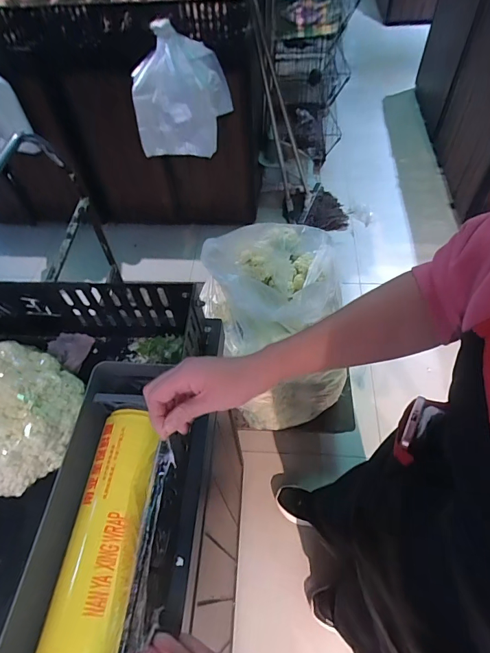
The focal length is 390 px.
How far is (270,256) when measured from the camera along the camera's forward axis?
1.19m

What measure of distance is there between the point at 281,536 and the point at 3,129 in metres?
1.91

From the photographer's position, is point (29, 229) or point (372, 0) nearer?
point (372, 0)

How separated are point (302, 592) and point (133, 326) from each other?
961 millimetres

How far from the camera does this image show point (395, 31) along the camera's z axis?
6.557ft

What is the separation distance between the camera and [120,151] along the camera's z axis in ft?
5.30

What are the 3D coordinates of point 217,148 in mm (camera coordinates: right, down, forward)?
(-111, -714, 1552)

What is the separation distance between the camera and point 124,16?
4.230 feet

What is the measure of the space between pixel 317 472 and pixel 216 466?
0.38m

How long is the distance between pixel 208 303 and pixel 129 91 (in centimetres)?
89.2

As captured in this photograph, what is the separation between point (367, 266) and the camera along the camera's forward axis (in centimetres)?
177.9

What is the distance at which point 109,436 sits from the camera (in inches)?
19.05

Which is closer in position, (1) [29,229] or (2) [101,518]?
(2) [101,518]

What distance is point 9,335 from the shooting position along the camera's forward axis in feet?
2.33

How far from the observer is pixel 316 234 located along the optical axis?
122.7 centimetres

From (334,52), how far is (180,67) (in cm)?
85.1

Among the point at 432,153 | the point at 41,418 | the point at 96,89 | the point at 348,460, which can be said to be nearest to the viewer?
the point at 41,418

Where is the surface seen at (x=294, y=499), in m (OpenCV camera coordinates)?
(0.153, 0.533, 1.191)

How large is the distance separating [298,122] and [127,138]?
912 mm

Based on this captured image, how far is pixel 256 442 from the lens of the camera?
4.374 ft

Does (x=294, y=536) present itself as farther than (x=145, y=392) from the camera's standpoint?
Yes

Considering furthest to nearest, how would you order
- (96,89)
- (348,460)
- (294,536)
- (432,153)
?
(432,153) > (96,89) > (348,460) > (294,536)

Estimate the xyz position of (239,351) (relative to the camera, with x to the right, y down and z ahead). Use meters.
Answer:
(-0.014, 0.068, 1.044)
